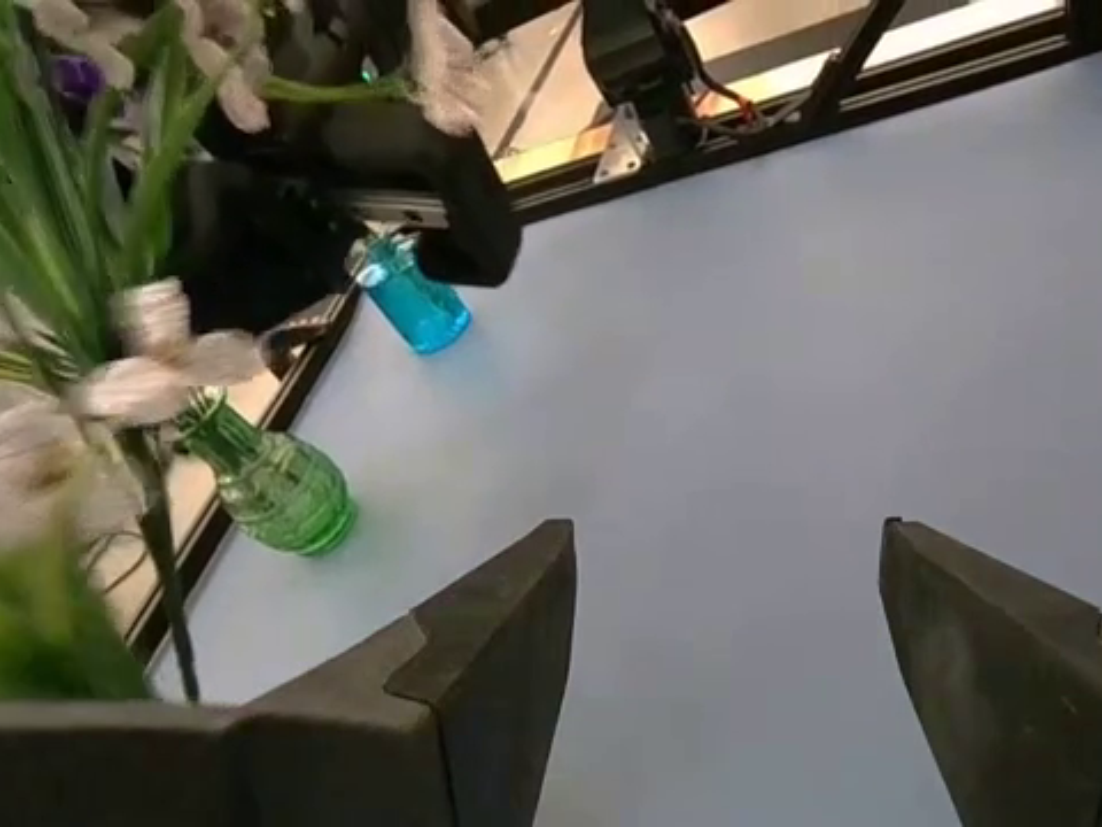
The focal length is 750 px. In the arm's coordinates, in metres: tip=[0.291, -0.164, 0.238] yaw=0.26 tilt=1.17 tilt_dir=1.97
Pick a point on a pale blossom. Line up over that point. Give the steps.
Pale blossom: pixel (138, 389)
Spot straight below the gripper: below the picture
Error right in the picture ≈ -0.155 m
Error up in the picture ≈ 0.079 m
Picture right, in the arm's axes = (cos(yaw), sin(yaw)) = (cos(0.26), sin(0.26)) = (0.966, 0.257)
Picture up, in the arm's axes = (-sin(yaw), cos(yaw)) = (-0.257, 0.966)
Move = error right × picture right + error up × picture up = -0.155 × (0.966, 0.257) + 0.079 × (-0.257, 0.966) = (-0.170, 0.036) m
Target = tip + move = (0.291, -0.164) + (-0.170, 0.036) = (0.121, -0.128) m
Length of the move = √((-0.170)² + 0.036²) = 0.174 m
Lined up before moving (within 0.02 m)? 0.174 ≥ 0.02, so no
